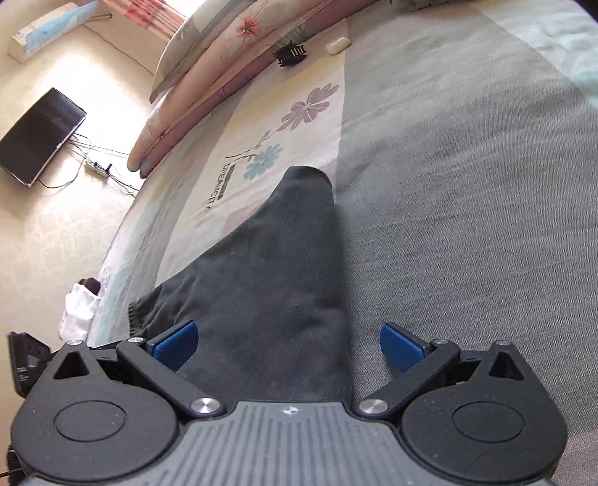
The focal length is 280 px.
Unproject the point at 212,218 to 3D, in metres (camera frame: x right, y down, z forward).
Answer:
(-0.124, -0.036, 0.399)

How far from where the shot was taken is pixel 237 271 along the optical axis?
0.796 feet

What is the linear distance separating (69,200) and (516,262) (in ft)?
6.88

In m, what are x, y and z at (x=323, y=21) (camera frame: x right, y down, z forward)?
(0.071, -0.612, 0.608)

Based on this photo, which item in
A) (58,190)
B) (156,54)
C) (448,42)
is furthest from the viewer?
(156,54)

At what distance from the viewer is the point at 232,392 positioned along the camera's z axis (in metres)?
0.19

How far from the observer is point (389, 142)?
8.98 inches

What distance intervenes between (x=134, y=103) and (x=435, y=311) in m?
2.62

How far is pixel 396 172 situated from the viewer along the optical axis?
206 millimetres

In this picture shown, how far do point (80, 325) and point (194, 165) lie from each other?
2.212 ft

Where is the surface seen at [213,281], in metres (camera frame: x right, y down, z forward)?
(-0.081, 0.036, 0.259)

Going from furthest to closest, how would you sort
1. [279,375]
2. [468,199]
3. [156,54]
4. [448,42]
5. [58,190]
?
[156,54], [58,190], [448,42], [279,375], [468,199]

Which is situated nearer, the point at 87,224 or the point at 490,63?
the point at 490,63

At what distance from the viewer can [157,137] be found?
1.10 m

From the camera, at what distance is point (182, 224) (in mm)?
473

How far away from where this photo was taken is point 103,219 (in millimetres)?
1597

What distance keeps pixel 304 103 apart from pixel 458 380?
425 millimetres

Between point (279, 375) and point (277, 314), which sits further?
point (277, 314)

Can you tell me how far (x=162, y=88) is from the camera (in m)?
0.88

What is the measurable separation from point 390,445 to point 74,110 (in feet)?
7.64

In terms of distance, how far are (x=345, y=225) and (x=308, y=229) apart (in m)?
0.03

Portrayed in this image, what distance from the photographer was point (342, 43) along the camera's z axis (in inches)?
17.01

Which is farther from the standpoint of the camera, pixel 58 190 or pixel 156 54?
pixel 156 54
